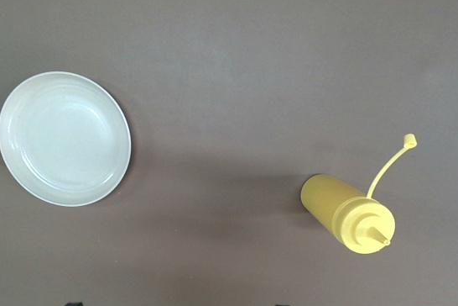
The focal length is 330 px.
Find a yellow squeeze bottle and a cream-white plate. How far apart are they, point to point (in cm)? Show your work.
Yellow squeeze bottle: pixel (362, 223), depth ≈ 35.4 cm
Cream-white plate: pixel (64, 134), depth ≈ 49.7 cm
Difference across the image ≈ 40.8 cm
Depth difference = 49.7 − 35.4 = 14.3 cm
Total distance = √(difference across the image² + depth difference²) = √(40.8² + 14.3²) = 43.2 cm
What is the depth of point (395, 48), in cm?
46.7
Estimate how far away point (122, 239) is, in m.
0.545
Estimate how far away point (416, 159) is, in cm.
50.7
